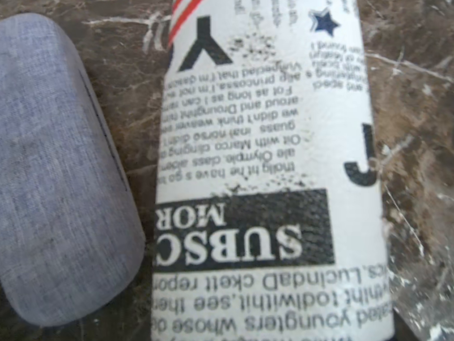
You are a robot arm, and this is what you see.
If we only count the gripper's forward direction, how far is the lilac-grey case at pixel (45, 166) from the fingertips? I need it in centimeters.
6.1
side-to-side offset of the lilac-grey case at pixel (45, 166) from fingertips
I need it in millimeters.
left 107
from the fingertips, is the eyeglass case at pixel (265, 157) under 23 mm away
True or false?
False.
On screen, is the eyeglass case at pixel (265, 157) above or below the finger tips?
Above.
